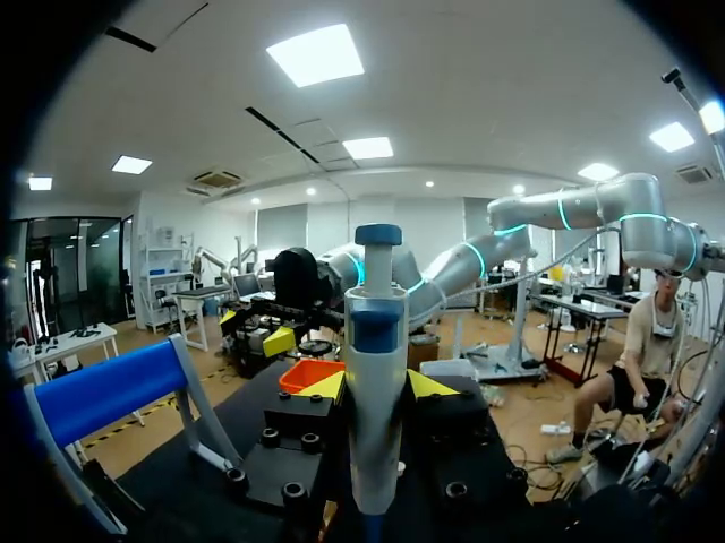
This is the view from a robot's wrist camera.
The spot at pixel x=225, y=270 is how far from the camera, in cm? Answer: 244.5 centimeters
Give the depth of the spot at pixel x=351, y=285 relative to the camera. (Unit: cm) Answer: 46.4 centimeters
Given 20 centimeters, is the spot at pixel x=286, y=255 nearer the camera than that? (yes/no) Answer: no
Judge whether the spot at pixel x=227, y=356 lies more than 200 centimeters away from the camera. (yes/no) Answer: yes
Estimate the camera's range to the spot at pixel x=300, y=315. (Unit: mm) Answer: 324 millimeters
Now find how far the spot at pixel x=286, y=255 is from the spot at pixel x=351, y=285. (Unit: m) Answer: 0.159 meters
